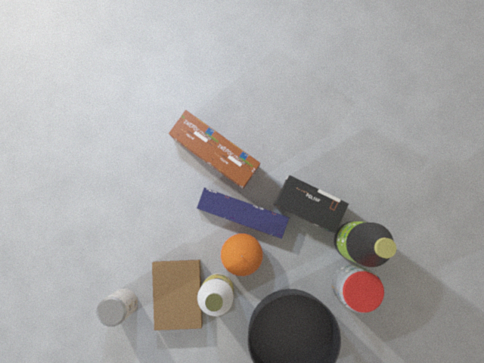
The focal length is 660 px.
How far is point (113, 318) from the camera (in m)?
1.155
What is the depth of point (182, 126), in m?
1.213
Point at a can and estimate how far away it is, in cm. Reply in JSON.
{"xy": [116, 307], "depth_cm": 115.6}
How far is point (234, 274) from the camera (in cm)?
124.8
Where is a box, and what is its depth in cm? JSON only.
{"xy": [243, 212], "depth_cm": 126.2}
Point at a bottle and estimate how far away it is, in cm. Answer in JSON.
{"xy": [216, 294], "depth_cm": 109.1}
